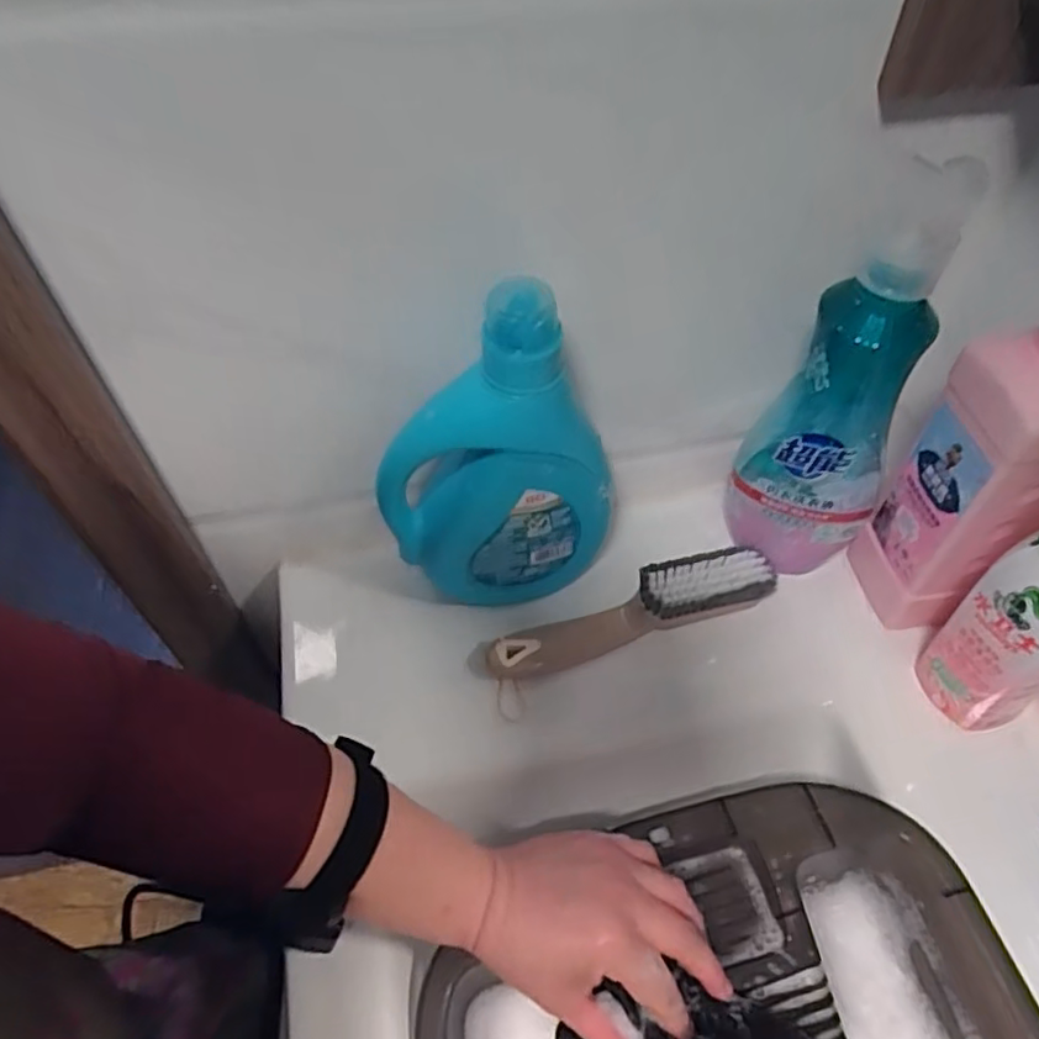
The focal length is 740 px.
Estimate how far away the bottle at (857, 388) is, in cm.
47.3
